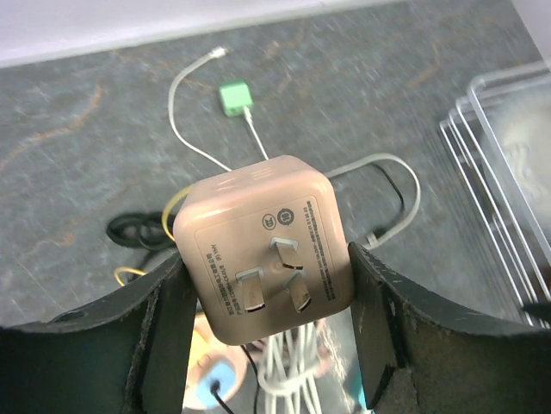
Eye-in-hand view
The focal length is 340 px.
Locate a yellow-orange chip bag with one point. No yellow-orange chip bag in view, so I can't say.
